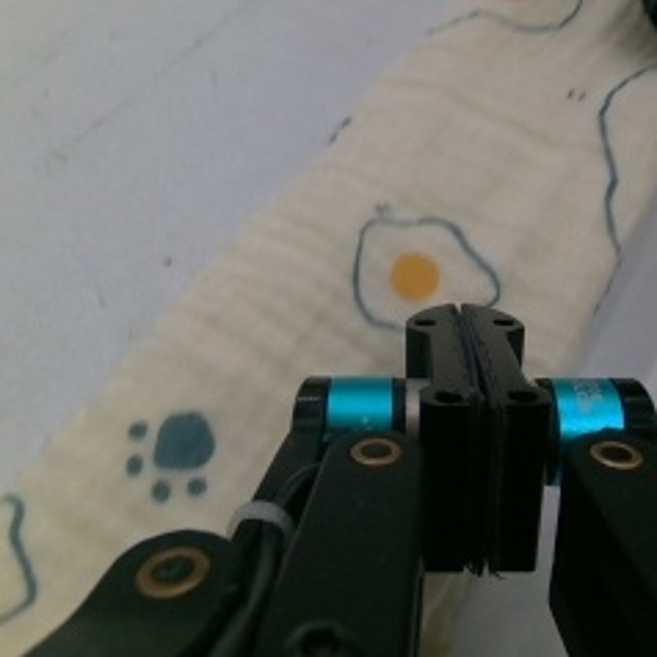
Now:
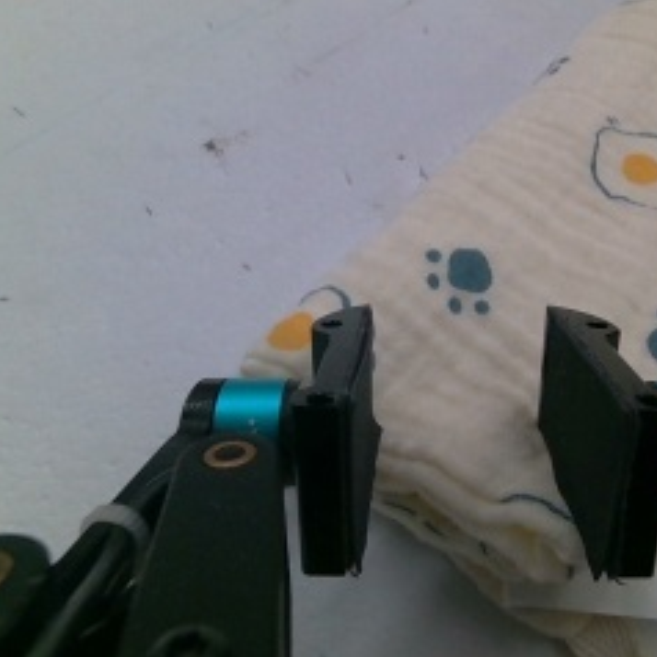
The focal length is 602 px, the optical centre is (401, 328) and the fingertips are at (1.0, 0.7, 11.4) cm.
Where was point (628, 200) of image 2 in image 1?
[393, 326]
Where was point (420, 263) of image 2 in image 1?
[120, 444]
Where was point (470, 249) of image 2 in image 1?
[187, 414]
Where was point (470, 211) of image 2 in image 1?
[194, 359]
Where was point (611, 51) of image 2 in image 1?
[395, 106]
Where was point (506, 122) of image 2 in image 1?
[259, 223]
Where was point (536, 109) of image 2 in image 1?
[296, 200]
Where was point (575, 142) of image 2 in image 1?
[334, 246]
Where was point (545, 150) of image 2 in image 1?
[297, 261]
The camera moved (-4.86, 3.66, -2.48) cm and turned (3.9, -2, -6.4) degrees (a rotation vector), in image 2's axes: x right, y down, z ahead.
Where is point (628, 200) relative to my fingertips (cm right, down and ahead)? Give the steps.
Same point in image 1: (393, 326)
Lens distortion: small
Without the rotation = (393, 326) rotated by (-3.9, 2, 6.4) degrees = (412, 367)
Shift in x = 412 − 628 = -216 px
Pixels from centre = 412 − 401 = 11 px
Depth = (focal length × move right − pixels from centre × move ahead) / shift = (602 × (-4.86) − 11 × (-2.48)) / (-216) = (-2925.72 − (-27.28)) / (-216) = -2898.44 / (-216) = 13.4 cm
Right of the camera = (x − centre x) × depth / focal length = (628 − 401) × 13.4 / 602 = 5.1 cm
Down from the camera = (y − centre y) × depth / focal length = (200 − 328) × 13.4 / 602 = -2.8 cm
From the fingertips = (right, down, depth) − fingertips = (5.1, -2.8, 13.4) − (1.0, 0.7, 11.4) = (4.1, -3.5, 2.0) cm
Between the fingers? no
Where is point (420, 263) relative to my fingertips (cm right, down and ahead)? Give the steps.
Same point in image 1: (120, 444)
Lens distortion: small
Without the rotation = (120, 444) rotated by (-3.9, 2, 6.4) degrees = (128, 454)
Shift in x = 128 − 420 = -292 px
Pixels from centre = 128 − 401 = -273 px
Depth = (focal length × move right − pixels from centre × move ahead) / shift = (602 × (-4.86) − (-273) × (-2.48)) / (-292) = (-2925.72 − 677.04) / (-292) = -3602.76 / (-292) = 12.3 cm
Right of the camera = (x − centre x) × depth / focal length = (420 − 401) × 12.3 / 602 = 0.4 cm
Down from the camera = (y − centre y) × depth / focal length = (263 − 328) × 12.3 / 602 = -1.3 cm
From the fingertips = (right, down, depth) − fingertips = (0.4, -1.3, 12.3) − (1.0, 0.7, 11.4) = (-0.6, -2.0, 0.9) cm
Between the fingers? no
